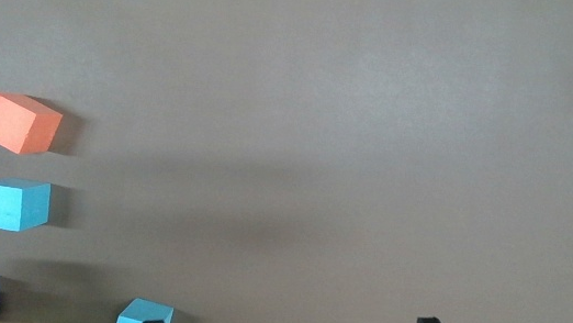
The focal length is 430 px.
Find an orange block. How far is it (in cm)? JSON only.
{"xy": [17, 122], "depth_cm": 54.7}
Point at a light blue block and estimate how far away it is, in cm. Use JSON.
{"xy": [14, 204], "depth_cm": 55.9}
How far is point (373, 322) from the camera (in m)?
0.634
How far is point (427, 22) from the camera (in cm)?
58.6
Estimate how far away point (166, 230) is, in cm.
62.2
